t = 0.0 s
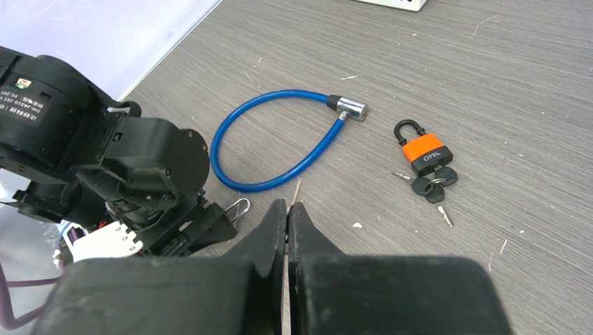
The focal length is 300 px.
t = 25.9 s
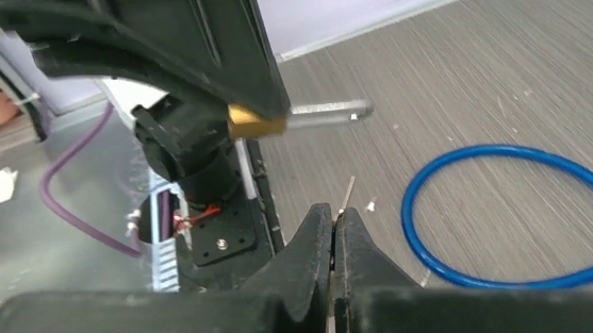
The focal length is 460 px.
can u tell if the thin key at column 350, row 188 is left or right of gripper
Right.
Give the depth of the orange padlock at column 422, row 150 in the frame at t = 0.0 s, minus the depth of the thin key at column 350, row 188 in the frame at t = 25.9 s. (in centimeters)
-14.6 cm.
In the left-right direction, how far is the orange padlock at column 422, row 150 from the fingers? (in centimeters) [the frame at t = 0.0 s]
16.1 cm to the right.
